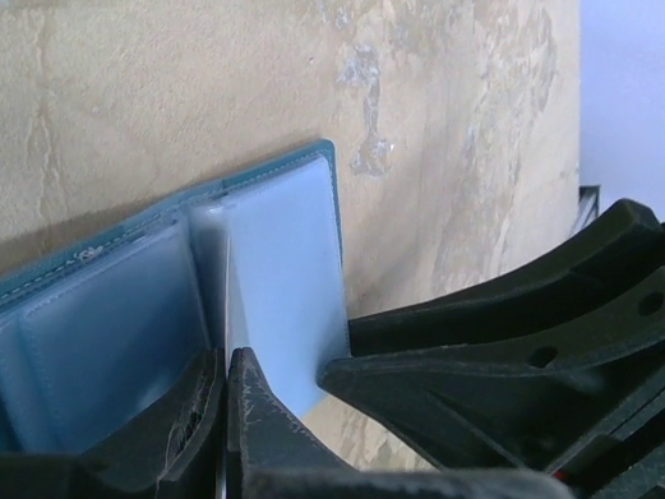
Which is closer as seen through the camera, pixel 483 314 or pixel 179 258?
pixel 179 258

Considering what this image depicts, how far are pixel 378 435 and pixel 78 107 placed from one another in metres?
0.230

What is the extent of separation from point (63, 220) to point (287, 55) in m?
0.103

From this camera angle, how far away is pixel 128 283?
0.130 metres

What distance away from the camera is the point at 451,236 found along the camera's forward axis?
1.114 feet

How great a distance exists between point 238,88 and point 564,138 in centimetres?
41.8

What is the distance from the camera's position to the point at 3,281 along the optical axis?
0.372 ft

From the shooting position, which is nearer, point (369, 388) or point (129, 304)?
point (129, 304)

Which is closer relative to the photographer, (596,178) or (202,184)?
(202,184)

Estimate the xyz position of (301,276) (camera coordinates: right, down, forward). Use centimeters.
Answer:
(-1.1, 1.0, 19.5)

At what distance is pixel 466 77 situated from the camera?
32.6 centimetres

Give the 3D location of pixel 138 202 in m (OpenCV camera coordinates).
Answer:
(-0.055, -0.013, 0.150)

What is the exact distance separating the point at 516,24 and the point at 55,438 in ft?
1.229

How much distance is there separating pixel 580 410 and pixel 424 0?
0.643 ft

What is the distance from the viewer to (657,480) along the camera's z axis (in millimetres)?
179

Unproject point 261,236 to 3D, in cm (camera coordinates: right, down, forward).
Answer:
(-2.3, -0.4, 17.5)

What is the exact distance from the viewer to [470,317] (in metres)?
0.218

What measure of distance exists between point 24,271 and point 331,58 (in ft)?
0.473

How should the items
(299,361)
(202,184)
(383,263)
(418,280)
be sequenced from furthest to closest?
(418,280) > (383,263) > (299,361) > (202,184)

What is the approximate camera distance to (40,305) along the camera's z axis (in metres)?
0.109

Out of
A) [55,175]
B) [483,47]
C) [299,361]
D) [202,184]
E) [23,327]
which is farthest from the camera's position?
[483,47]

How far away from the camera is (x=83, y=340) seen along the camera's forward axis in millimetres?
119

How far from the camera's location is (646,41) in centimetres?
52.2
